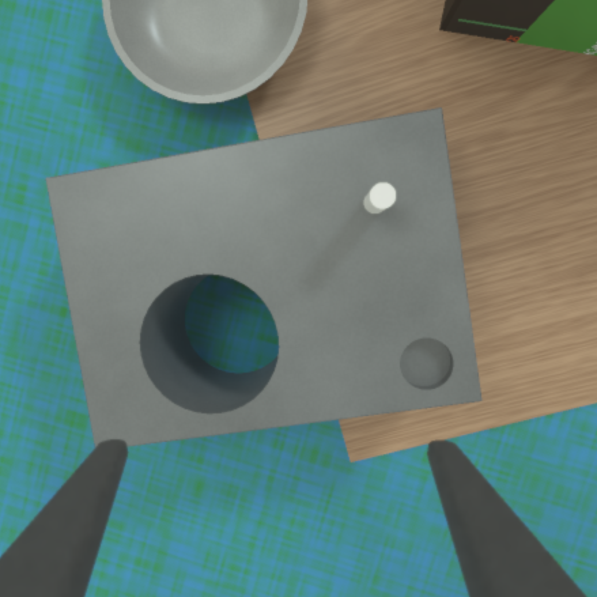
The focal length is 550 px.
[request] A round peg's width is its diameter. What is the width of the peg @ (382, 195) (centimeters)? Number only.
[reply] 0.7
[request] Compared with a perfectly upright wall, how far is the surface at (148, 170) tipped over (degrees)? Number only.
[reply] 90
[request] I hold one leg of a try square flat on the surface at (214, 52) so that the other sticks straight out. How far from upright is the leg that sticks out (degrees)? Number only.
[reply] 0
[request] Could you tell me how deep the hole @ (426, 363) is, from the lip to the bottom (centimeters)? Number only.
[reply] 0.5
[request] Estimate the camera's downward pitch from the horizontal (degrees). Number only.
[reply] 84
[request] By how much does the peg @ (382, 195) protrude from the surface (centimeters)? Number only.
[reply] 2.5
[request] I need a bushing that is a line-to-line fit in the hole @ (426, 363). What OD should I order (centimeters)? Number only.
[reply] 1.7
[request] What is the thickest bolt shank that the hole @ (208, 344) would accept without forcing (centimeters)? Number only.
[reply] 4.7
